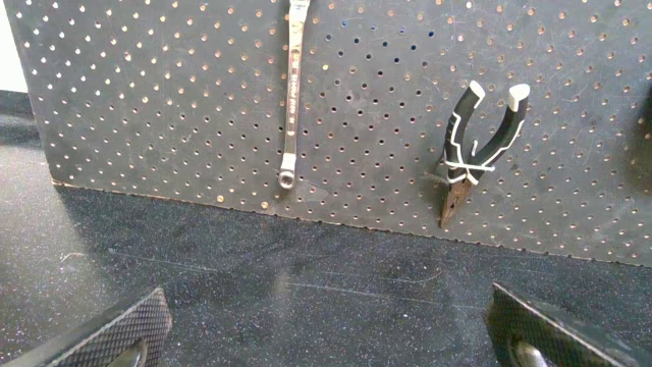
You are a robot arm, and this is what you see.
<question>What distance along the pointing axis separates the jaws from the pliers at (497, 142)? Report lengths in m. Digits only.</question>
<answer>0.207</answer>
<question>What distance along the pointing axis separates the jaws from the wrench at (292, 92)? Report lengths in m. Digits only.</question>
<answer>0.248</answer>
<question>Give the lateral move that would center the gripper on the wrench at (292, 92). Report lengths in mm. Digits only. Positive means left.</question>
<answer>41</answer>
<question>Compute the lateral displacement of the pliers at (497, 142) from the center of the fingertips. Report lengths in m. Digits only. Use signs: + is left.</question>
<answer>-0.140</answer>
